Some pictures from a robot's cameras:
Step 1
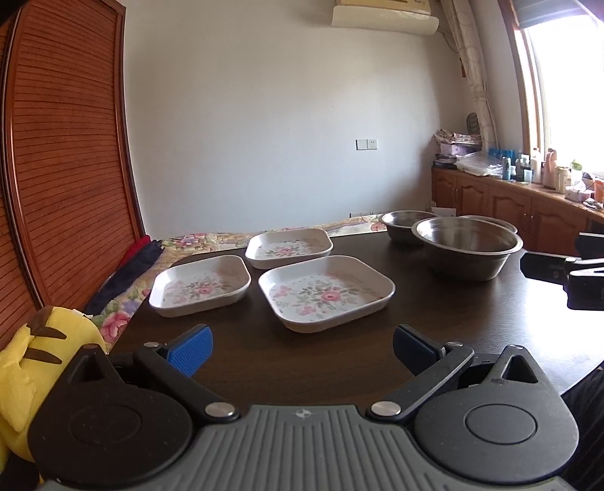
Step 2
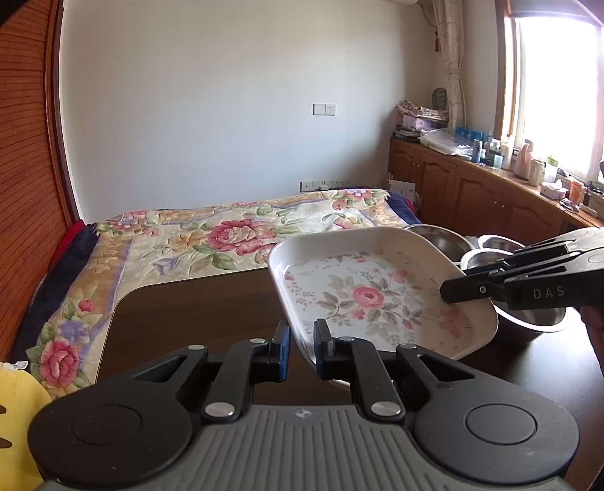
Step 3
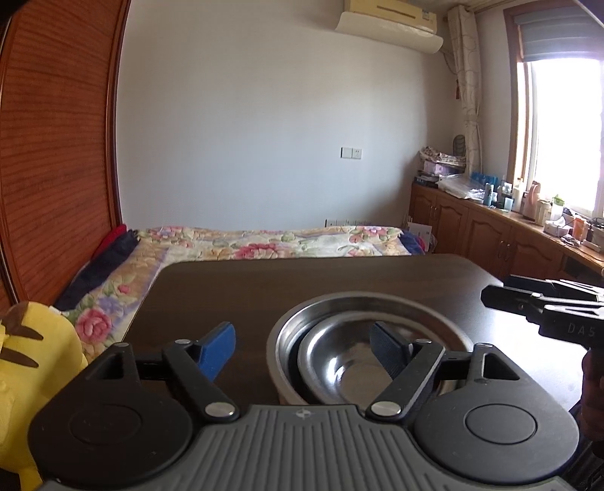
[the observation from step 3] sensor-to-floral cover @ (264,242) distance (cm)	137
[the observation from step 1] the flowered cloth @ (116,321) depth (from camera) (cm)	68
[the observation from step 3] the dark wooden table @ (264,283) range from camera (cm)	46
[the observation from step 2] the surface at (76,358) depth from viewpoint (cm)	46
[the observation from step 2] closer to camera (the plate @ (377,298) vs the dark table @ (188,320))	plate
